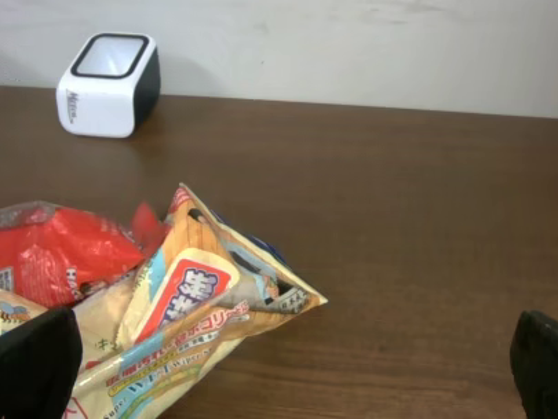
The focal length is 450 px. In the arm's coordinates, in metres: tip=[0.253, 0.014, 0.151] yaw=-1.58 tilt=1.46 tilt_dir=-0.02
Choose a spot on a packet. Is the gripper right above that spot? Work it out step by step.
Packet: pixel (39, 248)
Spot straight below the gripper: below the picture
Error right in the picture ≈ -0.150 m
Error up in the picture ≈ 0.141 m
Picture right, in the arm's axes = (cos(yaw), sin(yaw)) = (cos(-1.58), sin(-1.58)) = (-0.009, -1.000)
Picture up, in the arm's axes = (-sin(yaw), cos(yaw)) = (1.000, -0.009)
Move = error right × picture right + error up × picture up = -0.150 × (-0.009, -1.000) + 0.141 × (1.000, -0.009) = (0.142, 0.149) m
Target = tip + move = (0.253, 0.014) + (0.142, 0.149) = (0.395, 0.163) m
Distance to move = √(0.142² + 0.149²) = 0.206 m
Lined up (within 0.02 m)? 0.206 ≥ 0.02, so no
